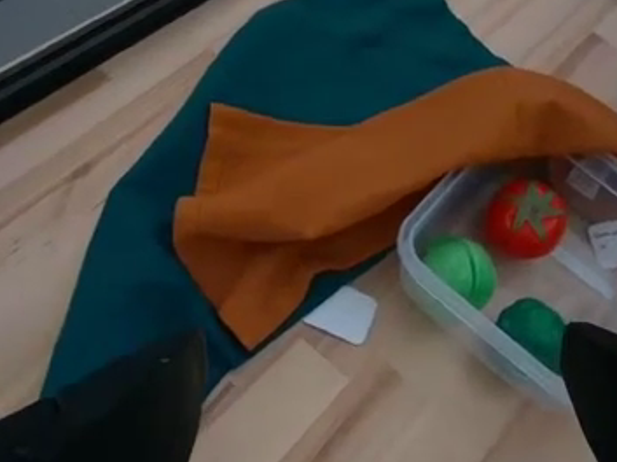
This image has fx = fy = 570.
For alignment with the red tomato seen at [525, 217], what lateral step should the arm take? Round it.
Right 5 inches
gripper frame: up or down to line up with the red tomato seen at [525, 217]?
Down
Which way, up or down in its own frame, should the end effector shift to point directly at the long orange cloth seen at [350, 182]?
Down
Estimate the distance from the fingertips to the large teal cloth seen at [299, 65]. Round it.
Approx. 15 inches
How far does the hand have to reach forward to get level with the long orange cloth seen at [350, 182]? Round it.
Approx. 10 inches
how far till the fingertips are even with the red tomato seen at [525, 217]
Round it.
Approx. 10 inches
